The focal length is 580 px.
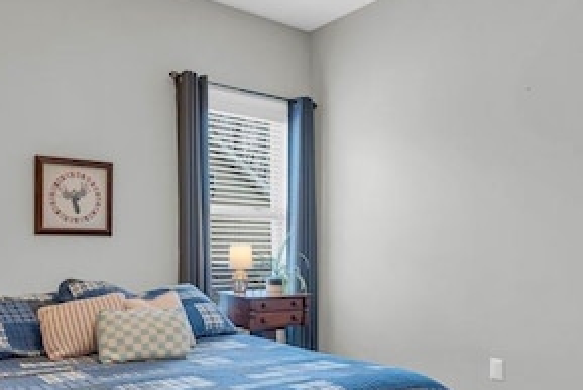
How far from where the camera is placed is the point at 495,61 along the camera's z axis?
360 cm

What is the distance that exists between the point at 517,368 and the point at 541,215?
0.88 m

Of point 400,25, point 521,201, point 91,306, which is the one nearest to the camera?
point 91,306

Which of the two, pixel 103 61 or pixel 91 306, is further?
pixel 103 61

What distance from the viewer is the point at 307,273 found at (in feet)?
14.8

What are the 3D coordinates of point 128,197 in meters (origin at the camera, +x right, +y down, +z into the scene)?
(-1.08, 0.03, 3.77)

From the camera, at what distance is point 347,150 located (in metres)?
4.52

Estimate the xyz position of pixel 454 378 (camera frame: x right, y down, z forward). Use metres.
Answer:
(1.03, 1.18, 3.61)

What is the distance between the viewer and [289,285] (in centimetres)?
432

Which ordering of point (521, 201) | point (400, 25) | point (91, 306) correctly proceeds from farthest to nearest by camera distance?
point (400, 25) > point (521, 201) > point (91, 306)

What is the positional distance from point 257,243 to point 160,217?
923mm

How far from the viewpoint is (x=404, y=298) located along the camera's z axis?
13.0 feet

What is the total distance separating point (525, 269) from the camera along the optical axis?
3.32 metres

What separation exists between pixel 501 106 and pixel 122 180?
2.38m

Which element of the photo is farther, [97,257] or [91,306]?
[97,257]

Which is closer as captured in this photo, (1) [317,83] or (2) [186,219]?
(2) [186,219]

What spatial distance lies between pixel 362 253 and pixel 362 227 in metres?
0.20

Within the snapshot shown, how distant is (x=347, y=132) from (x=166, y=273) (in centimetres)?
176

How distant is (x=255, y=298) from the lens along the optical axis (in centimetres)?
389

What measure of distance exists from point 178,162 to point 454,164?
182 centimetres

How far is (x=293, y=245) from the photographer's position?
14.8ft

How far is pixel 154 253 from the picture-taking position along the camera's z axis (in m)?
3.83

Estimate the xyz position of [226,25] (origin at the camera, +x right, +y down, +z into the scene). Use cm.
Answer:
(-49, -122, 438)
